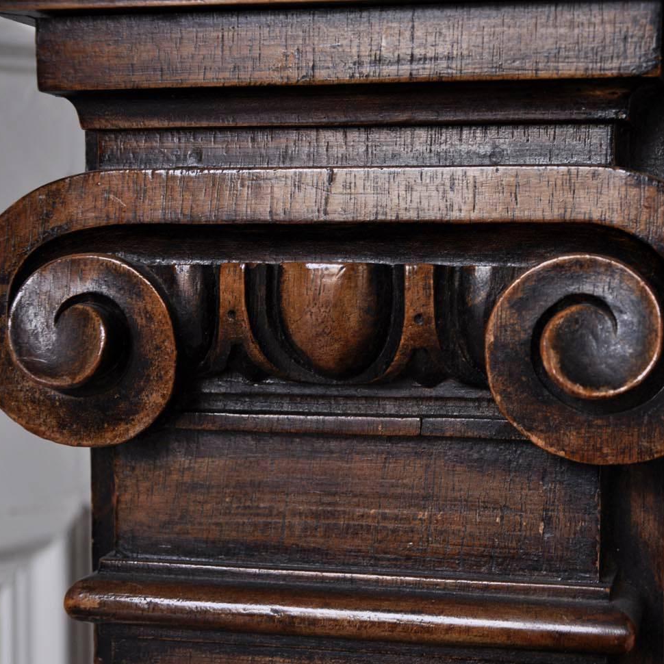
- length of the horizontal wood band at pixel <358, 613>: 16.1 cm.
